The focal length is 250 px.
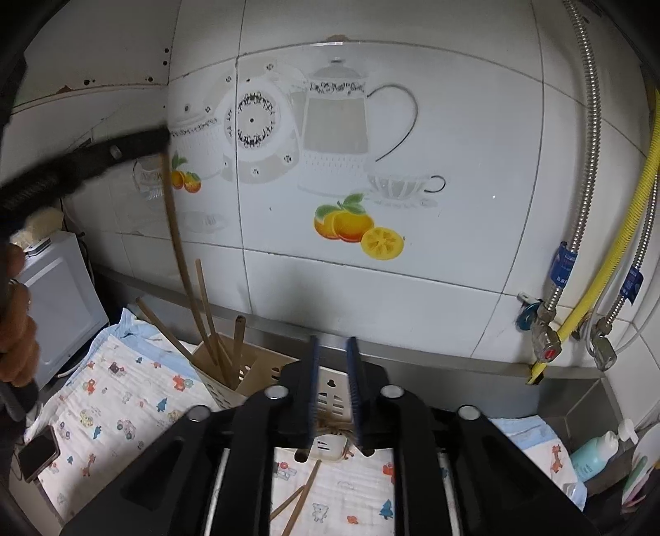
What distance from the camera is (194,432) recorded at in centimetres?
5.3

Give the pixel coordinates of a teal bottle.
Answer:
(594, 453)

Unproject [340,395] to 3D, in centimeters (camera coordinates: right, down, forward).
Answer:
(1.3, 13.2, 27.0)

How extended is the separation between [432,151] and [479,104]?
74 mm

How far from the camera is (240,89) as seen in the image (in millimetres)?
213

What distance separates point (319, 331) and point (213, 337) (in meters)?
0.147

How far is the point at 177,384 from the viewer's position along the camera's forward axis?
365 mm

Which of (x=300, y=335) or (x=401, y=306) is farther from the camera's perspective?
(x=300, y=335)

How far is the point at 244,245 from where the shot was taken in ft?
1.044

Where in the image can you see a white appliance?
(57, 305)

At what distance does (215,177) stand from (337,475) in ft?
1.374

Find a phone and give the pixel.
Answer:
(37,453)

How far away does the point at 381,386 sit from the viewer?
3.26 inches

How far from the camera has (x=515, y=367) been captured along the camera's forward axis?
0.285 metres

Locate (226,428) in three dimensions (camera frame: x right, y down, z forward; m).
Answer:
(-0.031, 0.044, 0.062)

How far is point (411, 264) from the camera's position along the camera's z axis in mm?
270

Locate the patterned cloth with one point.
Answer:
(120, 407)

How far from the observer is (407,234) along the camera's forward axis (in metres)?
0.254

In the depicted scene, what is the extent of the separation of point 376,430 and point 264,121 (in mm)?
284

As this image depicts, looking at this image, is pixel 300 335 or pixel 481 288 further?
pixel 300 335

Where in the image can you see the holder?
(243, 373)

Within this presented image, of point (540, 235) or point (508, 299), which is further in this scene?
point (508, 299)
